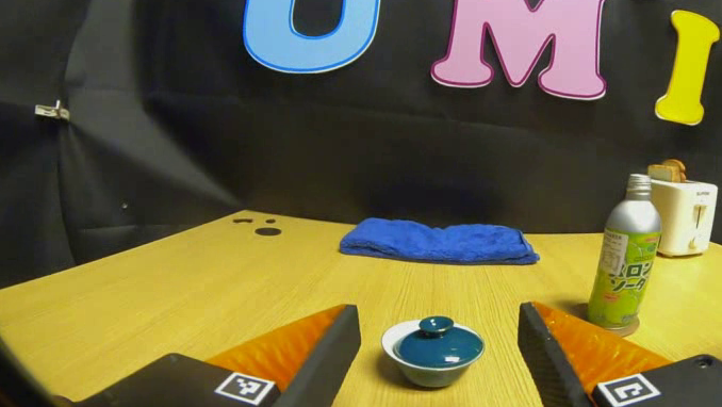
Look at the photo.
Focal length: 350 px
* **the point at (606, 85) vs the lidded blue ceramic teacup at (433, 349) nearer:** The lidded blue ceramic teacup at (433, 349).
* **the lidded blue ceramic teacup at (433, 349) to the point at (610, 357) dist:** 172 mm.
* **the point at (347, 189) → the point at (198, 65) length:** 481 mm.
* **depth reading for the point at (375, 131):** 696 mm.
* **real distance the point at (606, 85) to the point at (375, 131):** 521 mm.
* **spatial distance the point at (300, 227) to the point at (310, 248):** 143 mm.
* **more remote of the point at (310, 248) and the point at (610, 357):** The point at (310, 248).
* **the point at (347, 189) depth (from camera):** 759 mm.
